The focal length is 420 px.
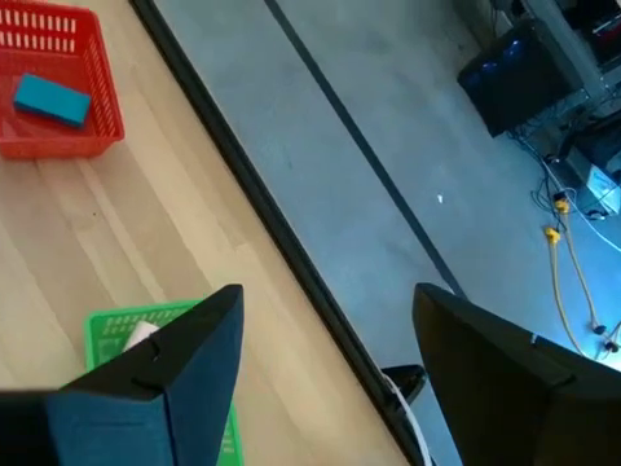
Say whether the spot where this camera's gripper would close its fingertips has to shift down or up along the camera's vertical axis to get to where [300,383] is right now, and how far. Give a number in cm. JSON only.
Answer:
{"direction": "down", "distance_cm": 15.1}

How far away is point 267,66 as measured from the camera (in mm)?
1849

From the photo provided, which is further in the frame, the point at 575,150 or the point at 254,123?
the point at 575,150

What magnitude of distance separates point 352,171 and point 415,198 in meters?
0.383

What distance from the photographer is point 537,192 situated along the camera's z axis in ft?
8.958

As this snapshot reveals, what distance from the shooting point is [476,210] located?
2310 millimetres

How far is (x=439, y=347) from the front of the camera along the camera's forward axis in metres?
0.093

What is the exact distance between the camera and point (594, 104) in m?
2.859

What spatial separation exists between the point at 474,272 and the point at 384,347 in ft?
2.389

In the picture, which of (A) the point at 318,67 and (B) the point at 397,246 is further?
(A) the point at 318,67

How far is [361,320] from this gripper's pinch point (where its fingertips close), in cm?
158.5

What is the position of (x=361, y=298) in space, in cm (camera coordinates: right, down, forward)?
(20.1, 25.9, 168.6)

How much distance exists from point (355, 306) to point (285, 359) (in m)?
1.215

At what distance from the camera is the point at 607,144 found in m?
2.875

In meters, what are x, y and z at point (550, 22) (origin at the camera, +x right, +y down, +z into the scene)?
(1.338, -1.174, 2.372)

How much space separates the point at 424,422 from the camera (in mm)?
1615

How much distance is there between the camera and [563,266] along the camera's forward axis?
258.8cm

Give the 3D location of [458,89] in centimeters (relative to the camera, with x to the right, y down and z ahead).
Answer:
(92.9, -90.0, 266.7)

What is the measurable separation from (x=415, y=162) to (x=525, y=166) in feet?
3.420

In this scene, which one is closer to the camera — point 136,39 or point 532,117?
point 136,39

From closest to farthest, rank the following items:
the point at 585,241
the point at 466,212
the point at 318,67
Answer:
the point at 318,67 < the point at 466,212 < the point at 585,241

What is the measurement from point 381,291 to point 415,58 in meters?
1.538

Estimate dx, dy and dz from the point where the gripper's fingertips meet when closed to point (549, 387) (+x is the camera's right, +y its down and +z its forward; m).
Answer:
(0.027, 0.004, -0.050)

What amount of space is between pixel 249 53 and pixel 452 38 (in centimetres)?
170.7

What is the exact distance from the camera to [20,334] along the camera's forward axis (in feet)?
1.136

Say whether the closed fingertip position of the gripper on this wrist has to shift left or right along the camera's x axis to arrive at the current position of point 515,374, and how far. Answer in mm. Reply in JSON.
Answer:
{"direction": "right", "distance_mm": 26}

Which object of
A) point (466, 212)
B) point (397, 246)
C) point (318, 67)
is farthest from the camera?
point (466, 212)
